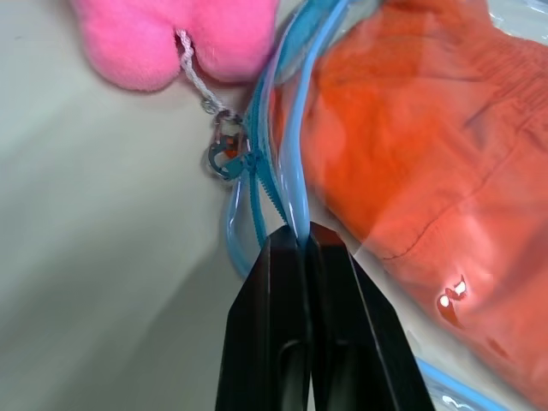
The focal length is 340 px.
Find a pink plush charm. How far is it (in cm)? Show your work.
Location: (130, 38)
Edges: (85, 45), (271, 45)
Size in pixels = 271 - 85 = 186 px
True size ~ 6.7 cm
Distance = focal length * true size / size in pixels = 340 * 6.7 / 186 = 12.2 cm
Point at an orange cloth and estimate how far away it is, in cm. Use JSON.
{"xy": [425, 130], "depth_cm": 13.5}
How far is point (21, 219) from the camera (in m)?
0.104
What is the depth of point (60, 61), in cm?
12.7
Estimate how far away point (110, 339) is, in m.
0.098
